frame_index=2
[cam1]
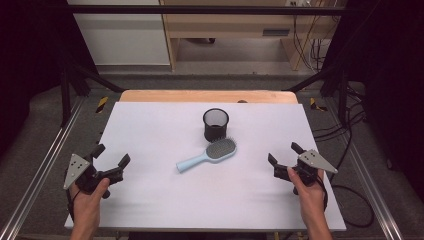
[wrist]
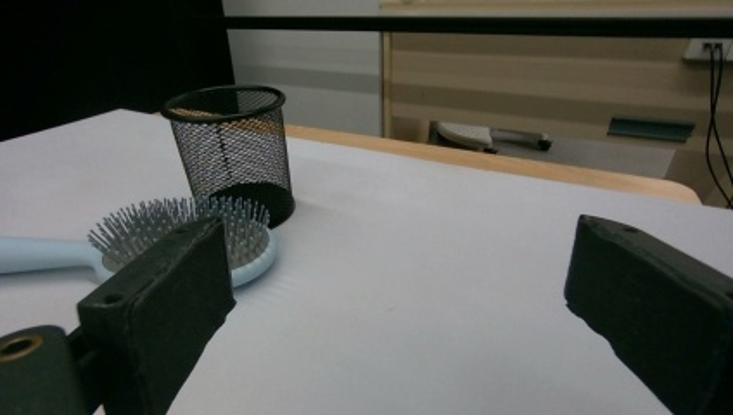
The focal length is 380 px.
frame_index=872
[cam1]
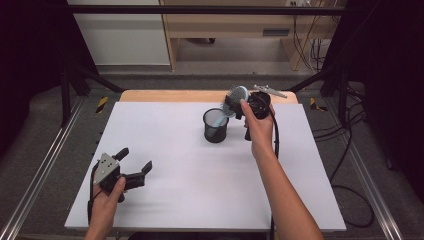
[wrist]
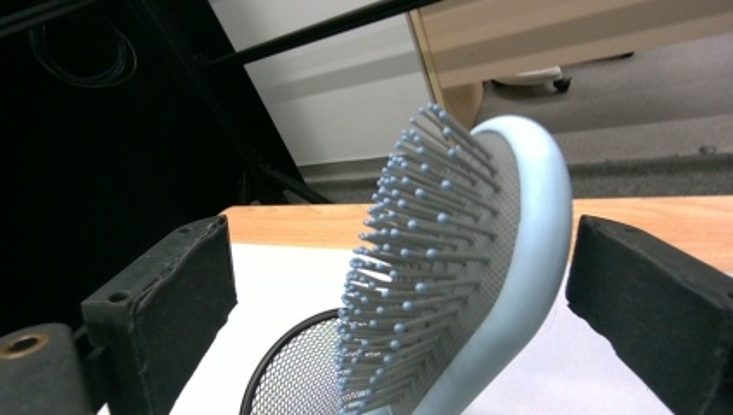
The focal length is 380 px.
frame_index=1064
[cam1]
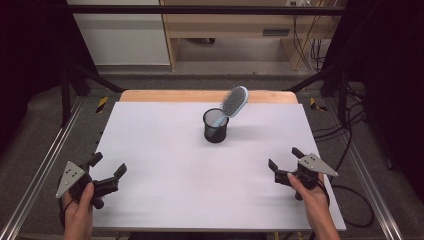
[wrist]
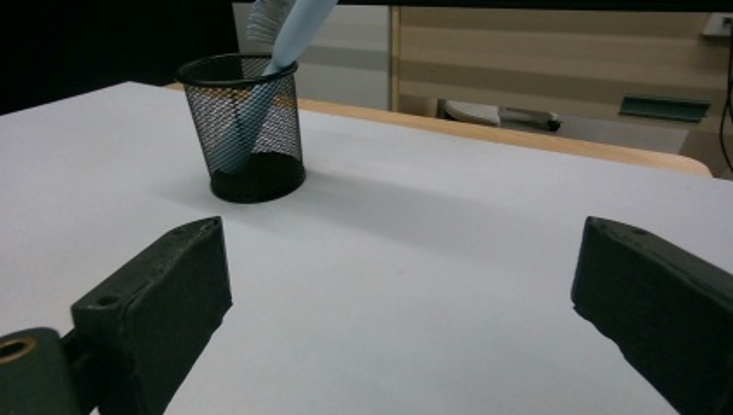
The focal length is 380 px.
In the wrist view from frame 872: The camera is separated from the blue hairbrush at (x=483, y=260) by 9 centimeters.
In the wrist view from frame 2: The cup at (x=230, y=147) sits 26 centimeters from the camera.
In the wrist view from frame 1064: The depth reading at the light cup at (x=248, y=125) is 27 centimeters.
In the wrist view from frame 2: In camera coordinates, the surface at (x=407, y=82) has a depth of 144 centimeters.
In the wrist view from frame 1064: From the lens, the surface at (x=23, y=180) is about 34 centimeters away.
